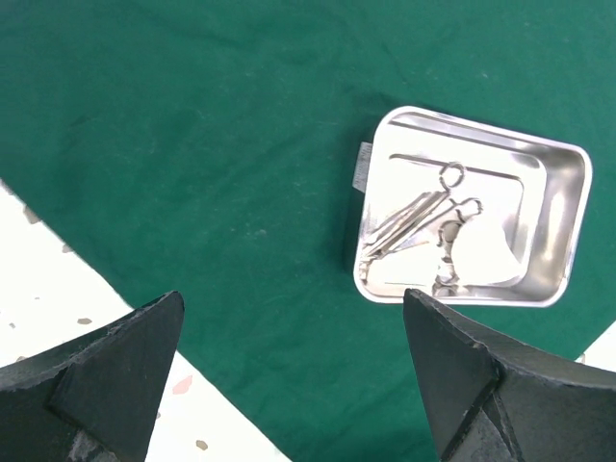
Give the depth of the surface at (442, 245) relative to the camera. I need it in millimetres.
370 millimetres

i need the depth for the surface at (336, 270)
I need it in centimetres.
34.1 centimetres

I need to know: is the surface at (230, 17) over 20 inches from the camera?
no

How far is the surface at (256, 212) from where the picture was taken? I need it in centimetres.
31.0 centimetres

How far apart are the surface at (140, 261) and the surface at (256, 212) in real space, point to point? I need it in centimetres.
9.7 centimetres

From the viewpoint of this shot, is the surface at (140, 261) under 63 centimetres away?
yes

